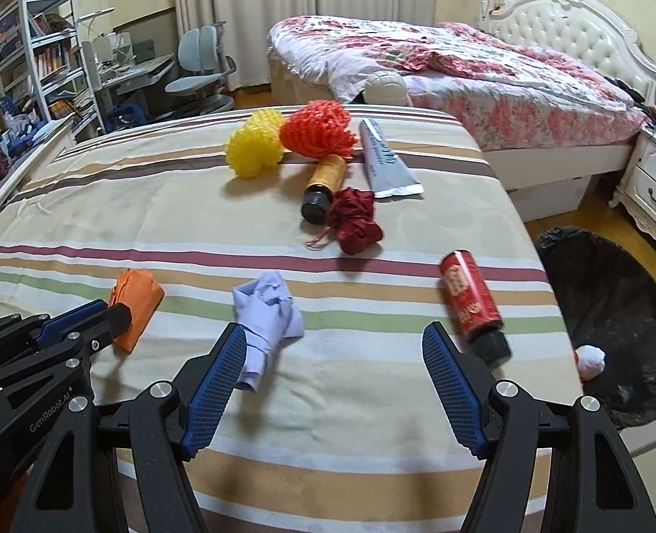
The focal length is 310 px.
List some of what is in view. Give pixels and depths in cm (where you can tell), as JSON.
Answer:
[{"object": "crumpled lilac cloth", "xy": [268, 309], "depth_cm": 15.4}, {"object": "amber bottle", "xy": [323, 184], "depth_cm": 22.5}, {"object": "black-lined bin", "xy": [636, 306]}, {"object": "white scrap", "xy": [591, 359], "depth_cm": 27.9}, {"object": "red can", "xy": [469, 299], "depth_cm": 15.4}, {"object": "grey tube", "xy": [385, 158], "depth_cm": 25.4}]

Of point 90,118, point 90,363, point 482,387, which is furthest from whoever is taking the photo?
point 90,118

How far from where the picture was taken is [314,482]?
0.371ft

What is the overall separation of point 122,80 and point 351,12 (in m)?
2.065

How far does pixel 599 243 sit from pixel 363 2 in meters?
3.000

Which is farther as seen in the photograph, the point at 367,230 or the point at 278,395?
the point at 367,230

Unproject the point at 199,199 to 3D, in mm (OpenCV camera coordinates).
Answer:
(-117, -59, 259)

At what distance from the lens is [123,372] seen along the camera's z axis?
0.480 ft

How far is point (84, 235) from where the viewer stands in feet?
0.777

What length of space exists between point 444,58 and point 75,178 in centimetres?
82.3

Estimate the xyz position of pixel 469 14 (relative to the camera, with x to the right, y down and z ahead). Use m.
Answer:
(1.401, -2.483, 2.065)

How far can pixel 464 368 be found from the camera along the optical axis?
0.084 meters

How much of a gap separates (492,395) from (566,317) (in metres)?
0.412

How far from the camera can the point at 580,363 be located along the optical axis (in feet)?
0.956

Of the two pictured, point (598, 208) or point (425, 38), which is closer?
point (425, 38)

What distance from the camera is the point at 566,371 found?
0.457 feet

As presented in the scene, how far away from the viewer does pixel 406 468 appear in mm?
115

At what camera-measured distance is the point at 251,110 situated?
16.85 inches
